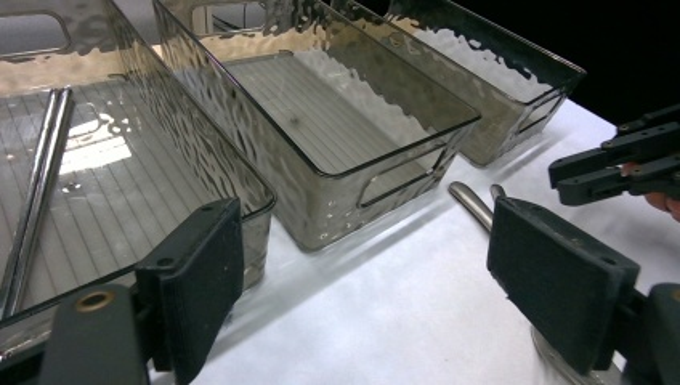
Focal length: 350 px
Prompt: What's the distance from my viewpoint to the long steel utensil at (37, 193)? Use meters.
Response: Somewhere near 0.221 m.

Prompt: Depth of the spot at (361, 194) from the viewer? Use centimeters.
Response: The spot at (361, 194) sits about 21.8 cm away.

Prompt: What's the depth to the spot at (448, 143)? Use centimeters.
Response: About 25.2 cm.

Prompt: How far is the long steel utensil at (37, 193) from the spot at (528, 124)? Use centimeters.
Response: Estimated: 41.1 cm.

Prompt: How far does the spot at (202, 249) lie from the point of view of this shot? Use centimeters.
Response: About 7.2 cm from the camera.

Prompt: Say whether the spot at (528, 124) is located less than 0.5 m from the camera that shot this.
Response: yes

